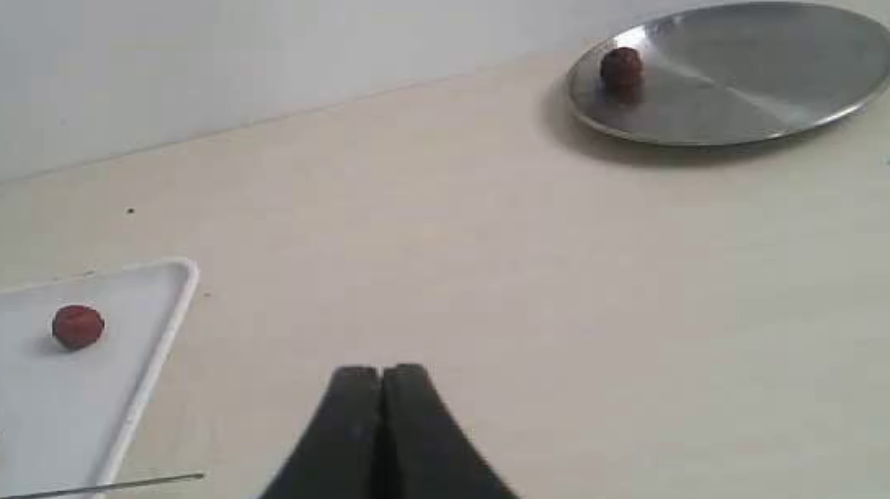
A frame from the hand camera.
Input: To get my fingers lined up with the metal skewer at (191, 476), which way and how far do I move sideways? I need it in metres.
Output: Left 0.081 metres
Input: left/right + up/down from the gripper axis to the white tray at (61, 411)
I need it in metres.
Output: Left 0.165 metres, down 0.187 metres
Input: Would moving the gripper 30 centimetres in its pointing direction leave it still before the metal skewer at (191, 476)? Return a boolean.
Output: False
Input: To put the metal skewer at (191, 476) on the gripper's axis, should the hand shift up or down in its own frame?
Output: Down
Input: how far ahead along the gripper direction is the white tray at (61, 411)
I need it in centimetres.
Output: 27.3 centimetres
